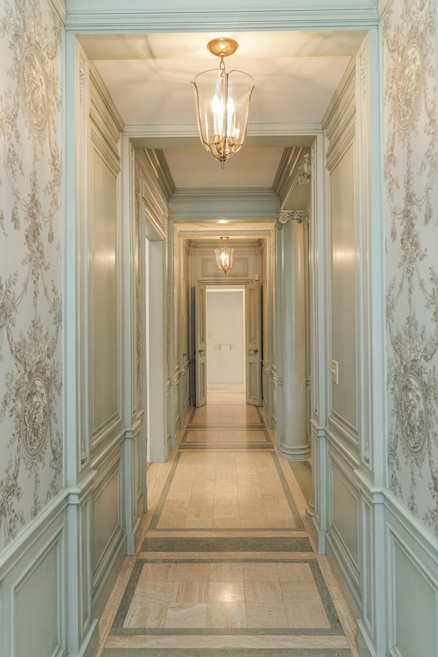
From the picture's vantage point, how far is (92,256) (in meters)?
2.22

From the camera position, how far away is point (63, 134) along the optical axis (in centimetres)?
191

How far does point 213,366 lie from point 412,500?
10208mm

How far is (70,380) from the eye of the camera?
75.9 inches

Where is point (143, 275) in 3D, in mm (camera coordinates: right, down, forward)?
(-612, -429, 3617)

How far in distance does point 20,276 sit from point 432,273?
1326 mm

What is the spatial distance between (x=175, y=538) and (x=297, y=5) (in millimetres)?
3245

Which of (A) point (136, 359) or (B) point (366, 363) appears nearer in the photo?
(B) point (366, 363)

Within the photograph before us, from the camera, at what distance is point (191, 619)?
2316mm

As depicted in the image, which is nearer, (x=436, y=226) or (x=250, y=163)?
(x=436, y=226)

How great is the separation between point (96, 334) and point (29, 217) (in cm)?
91

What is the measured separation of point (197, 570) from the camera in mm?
2805

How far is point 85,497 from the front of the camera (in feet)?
6.61

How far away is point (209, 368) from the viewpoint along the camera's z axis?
11.8m

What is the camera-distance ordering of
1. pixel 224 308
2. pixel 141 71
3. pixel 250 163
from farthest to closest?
1. pixel 224 308
2. pixel 250 163
3. pixel 141 71

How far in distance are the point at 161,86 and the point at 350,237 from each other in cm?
141

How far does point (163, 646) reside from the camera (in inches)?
83.6

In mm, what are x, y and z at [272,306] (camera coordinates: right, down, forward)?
(743, -302, 6262)

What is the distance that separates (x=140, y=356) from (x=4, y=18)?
2.37 meters

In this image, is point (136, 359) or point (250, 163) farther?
point (250, 163)

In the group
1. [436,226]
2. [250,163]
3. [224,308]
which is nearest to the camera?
[436,226]

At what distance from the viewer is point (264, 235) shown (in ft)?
21.4

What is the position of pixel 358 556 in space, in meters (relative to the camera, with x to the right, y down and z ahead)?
(0.69, 1.12, 2.19)
